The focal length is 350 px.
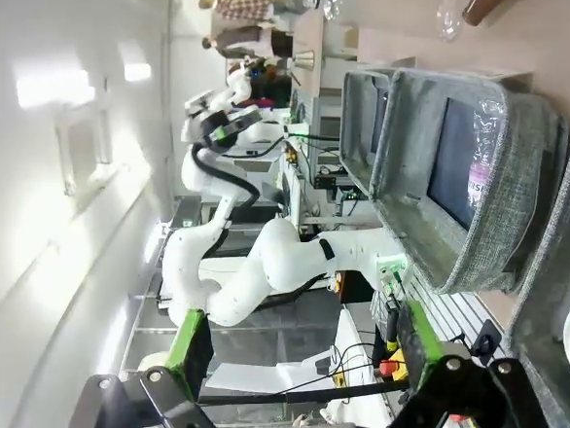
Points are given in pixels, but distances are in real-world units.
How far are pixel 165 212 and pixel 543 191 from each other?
495.1 cm

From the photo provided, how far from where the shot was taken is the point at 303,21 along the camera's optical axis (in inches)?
91.89

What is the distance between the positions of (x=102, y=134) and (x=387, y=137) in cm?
309.1

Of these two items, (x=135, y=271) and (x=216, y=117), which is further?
(x=135, y=271)

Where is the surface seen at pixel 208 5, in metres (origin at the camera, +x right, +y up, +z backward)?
(-1.136, 3.055, -4.468)

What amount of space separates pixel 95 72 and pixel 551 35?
335.1 centimetres

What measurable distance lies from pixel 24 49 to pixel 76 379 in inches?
93.75

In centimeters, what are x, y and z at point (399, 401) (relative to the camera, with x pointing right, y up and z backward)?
(29.3, -48.4, -79.0)

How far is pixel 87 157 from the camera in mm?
2657

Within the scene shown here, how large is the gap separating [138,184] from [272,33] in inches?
118.02

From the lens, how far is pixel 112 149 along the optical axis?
3148 mm

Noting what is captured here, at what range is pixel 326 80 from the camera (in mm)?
2128

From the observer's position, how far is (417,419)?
7.3cm

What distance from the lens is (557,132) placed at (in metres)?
0.257

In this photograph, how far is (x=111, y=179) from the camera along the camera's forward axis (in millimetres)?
3133

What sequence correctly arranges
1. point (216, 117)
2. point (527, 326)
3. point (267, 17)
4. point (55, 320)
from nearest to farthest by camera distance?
1. point (527, 326)
2. point (216, 117)
3. point (55, 320)
4. point (267, 17)

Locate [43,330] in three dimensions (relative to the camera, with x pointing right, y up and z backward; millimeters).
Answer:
(-1618, -767, -1873)

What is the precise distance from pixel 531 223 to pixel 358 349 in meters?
0.828

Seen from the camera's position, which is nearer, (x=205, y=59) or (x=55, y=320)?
(x=55, y=320)

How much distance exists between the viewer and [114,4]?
288.1cm

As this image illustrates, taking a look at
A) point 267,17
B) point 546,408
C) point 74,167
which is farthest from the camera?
point 267,17

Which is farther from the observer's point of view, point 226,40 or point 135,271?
point 226,40

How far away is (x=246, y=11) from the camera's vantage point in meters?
4.479
